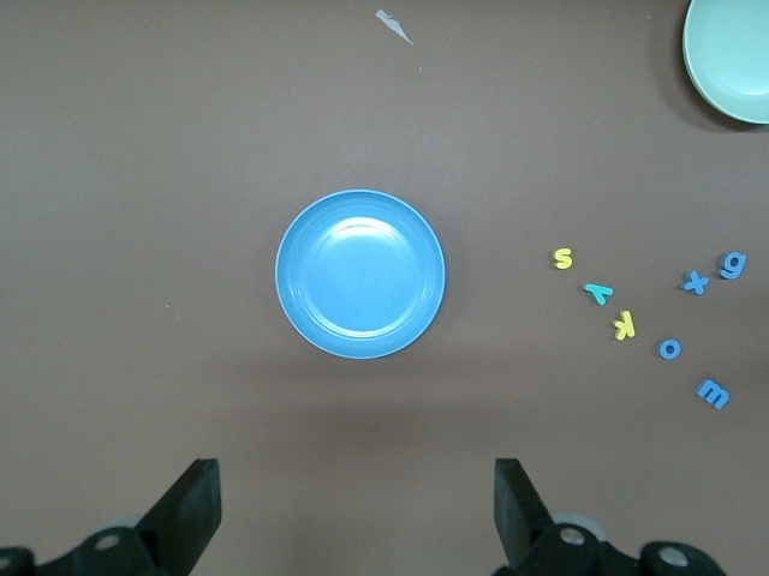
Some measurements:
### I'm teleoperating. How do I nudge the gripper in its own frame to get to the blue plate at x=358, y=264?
left 26 millimeters, up 62 millimeters, forward 402 millimeters

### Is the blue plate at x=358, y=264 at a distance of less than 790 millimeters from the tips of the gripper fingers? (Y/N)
Y

